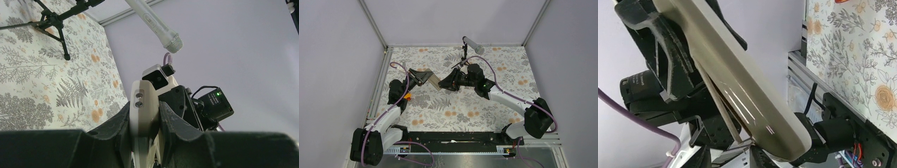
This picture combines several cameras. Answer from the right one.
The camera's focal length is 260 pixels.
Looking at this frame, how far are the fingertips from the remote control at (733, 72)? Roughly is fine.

About 0.05 metres

